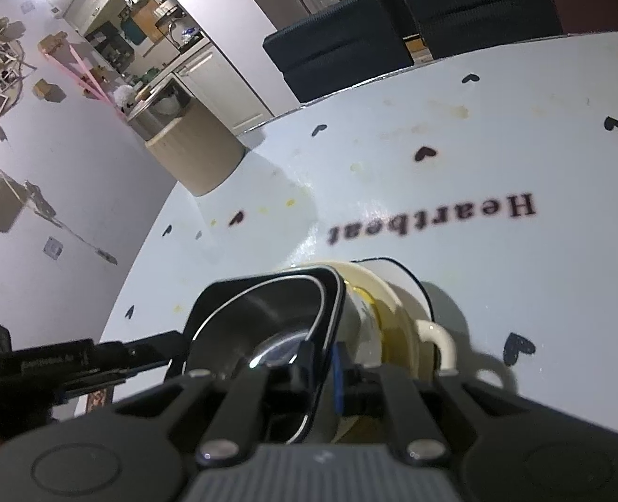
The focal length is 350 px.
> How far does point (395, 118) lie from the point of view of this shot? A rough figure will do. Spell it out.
Forty-eight centimetres.
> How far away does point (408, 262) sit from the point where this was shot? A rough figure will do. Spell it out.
Thirty-two centimetres.
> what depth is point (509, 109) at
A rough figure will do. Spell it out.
Thirty-seven centimetres.
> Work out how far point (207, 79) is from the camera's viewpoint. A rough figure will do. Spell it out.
Two hundred twenty-eight centimetres.
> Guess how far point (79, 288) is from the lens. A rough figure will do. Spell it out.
Ninety-five centimetres.
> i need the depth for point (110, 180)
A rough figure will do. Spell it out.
One hundred eight centimetres.
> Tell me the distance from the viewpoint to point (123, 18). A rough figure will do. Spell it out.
Two hundred thirty-two centimetres.
